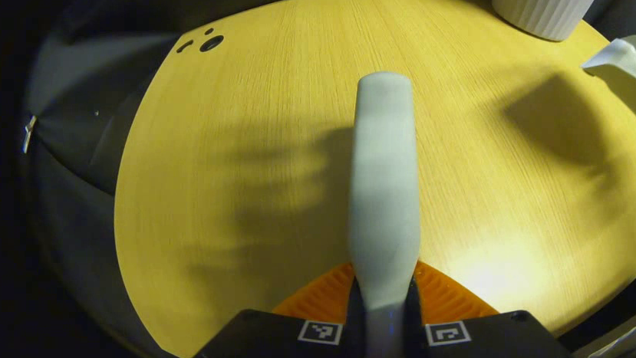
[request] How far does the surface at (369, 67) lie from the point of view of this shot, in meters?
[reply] ~0.221 meters
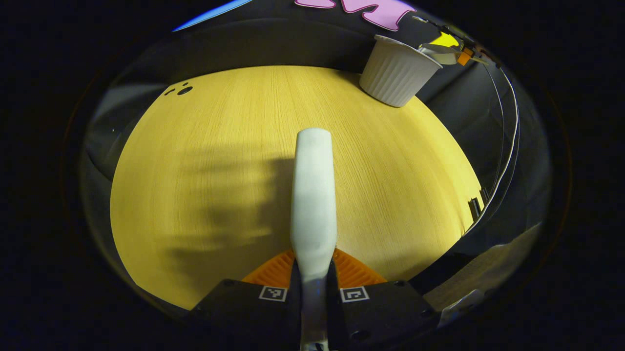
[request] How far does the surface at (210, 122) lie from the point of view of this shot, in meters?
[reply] ~0.198 meters
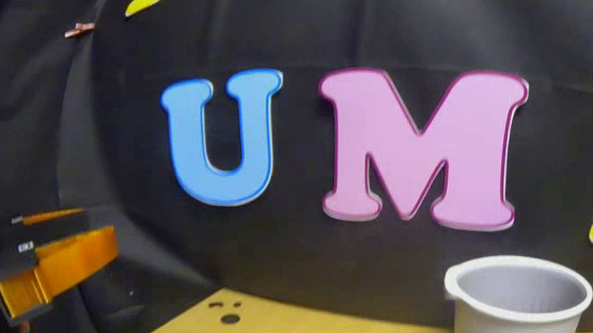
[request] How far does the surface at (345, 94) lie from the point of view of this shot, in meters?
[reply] ~0.593 meters
